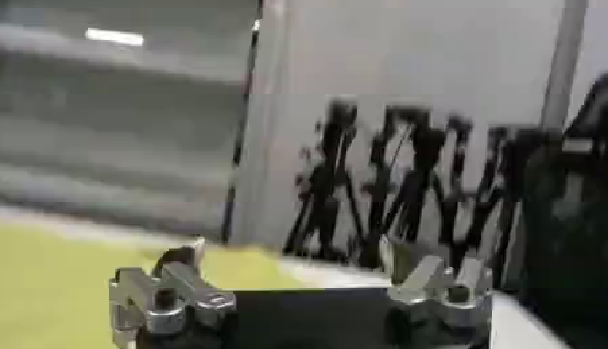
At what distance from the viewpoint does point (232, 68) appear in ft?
4.78

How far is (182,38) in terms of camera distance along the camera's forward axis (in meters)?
1.44

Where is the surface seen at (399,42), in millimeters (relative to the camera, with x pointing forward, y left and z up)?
(1610, -345, 478)

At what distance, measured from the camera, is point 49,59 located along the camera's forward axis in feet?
4.75

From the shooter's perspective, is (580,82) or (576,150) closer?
(576,150)

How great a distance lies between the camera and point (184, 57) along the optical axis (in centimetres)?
145.4

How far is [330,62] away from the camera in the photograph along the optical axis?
1.60 metres

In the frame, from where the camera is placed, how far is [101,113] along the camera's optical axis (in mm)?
1434

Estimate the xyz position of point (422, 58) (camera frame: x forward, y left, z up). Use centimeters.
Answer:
(162.7, -43.1, 42.3)

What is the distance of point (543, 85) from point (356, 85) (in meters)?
0.69

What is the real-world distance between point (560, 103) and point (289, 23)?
101.6 cm

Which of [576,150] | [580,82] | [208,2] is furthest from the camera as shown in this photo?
[580,82]

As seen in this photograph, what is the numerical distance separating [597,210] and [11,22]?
173.1cm

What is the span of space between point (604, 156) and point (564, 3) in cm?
98.6

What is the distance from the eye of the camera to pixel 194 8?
1.42m

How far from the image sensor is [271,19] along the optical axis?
143.1 cm

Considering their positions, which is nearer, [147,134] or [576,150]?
[576,150]

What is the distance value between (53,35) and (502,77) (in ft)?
5.20

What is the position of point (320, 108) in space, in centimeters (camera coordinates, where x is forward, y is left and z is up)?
(162.1, -5.7, 24.0)

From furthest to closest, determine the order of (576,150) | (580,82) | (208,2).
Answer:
1. (580,82)
2. (208,2)
3. (576,150)

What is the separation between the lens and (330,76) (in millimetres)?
1604

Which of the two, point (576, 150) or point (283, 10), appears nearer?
point (576, 150)

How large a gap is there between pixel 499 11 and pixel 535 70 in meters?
0.26
